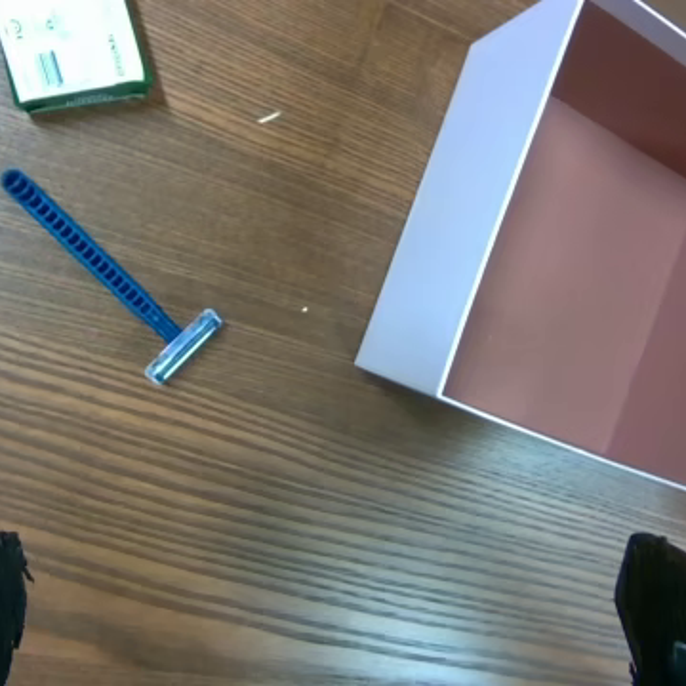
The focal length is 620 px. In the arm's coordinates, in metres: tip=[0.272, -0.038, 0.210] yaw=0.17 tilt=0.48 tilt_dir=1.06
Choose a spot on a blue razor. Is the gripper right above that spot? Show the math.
Blue razor: pixel (185, 340)
Where the gripper would land: (183, 371)
Gap right in the image ≈ 0.001 m
Gap up in the image ≈ 0.017 m
Image right, in the arm's axes = (cos(yaw), sin(yaw)) = (cos(0.17), sin(0.17)) = (0.986, 0.169)
Image up, in the arm's axes = (-sin(yaw), cos(yaw)) = (-0.169, 0.986)
Move = gap right × image right + gap up × image up = 0.001 × (0.986, 0.169) + 0.017 × (-0.169, 0.986) = (-0.002, 0.017) m
New position = tip + move = (0.272, -0.038) + (-0.002, 0.017) = (0.270, -0.021) m
Distance to move = √((-0.002)² + 0.017²) = 0.017 m
Lined up (within 0.02 m)? 0.017 < 0.02, so yes
